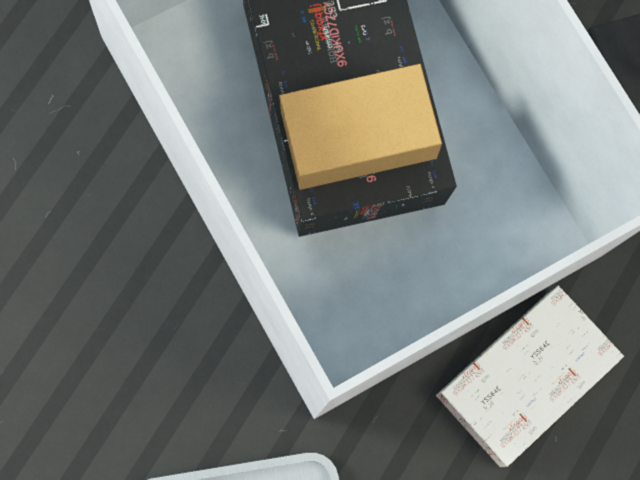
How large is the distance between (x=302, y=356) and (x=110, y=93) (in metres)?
0.370

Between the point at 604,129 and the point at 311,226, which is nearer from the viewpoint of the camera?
the point at 604,129

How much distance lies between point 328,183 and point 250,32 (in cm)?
18.2

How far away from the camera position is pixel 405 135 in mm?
938

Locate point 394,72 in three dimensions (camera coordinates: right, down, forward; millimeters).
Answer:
(61, -137, 949)

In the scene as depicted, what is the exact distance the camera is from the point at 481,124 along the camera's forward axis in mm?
1067

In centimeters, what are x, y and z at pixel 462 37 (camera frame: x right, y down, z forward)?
(13.3, -18.9, 108.2)

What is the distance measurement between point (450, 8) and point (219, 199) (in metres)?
0.371

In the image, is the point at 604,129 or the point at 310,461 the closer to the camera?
the point at 604,129

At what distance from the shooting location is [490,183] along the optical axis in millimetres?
1055

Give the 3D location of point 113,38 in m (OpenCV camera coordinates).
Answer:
(-0.170, -0.166, 0.953)

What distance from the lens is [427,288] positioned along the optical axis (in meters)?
1.032

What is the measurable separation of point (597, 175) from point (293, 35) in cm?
28.5

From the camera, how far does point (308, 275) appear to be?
3.374 ft

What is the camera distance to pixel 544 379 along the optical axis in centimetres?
99.2

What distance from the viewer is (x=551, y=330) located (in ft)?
3.286

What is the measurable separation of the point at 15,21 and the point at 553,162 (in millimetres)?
507

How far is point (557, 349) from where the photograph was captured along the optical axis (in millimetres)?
998

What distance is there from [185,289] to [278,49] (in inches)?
8.88

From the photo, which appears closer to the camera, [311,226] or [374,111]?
[374,111]

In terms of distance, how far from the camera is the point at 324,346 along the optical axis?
1016mm
